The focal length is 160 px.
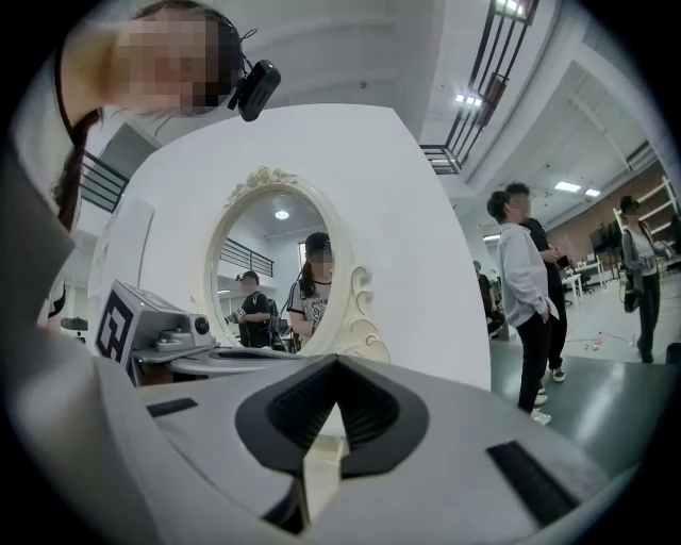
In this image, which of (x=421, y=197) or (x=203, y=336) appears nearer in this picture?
(x=203, y=336)

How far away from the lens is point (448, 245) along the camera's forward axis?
0.40m

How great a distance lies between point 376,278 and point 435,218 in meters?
0.26

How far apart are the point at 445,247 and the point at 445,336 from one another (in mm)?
239

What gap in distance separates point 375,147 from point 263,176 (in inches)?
16.43

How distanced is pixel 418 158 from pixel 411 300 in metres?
0.51

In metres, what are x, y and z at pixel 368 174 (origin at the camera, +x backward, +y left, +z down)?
(-0.476, -0.088, -0.321)

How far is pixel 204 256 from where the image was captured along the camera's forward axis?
0.45 metres

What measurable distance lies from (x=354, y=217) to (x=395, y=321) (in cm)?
29.8

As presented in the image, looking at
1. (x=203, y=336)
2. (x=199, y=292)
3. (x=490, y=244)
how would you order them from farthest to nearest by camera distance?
1. (x=490, y=244)
2. (x=199, y=292)
3. (x=203, y=336)

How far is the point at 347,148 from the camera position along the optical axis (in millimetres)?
514

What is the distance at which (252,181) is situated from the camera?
1.549 feet

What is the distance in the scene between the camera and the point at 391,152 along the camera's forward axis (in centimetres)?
49.6

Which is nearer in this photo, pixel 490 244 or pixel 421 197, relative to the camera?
pixel 421 197

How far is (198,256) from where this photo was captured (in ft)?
1.51

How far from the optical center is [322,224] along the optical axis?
44.9 centimetres

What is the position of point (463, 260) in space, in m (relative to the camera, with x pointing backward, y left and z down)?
(-0.386, -0.339, -0.032)

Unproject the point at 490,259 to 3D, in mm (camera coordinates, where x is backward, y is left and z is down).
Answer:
(-2976, -3470, -297)

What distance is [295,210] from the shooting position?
500 mm

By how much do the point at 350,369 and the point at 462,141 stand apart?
141.97 inches

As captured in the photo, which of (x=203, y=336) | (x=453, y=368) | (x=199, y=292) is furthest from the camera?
(x=199, y=292)

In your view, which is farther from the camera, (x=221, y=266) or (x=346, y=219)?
(x=221, y=266)

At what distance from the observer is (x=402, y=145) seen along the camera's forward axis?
505mm
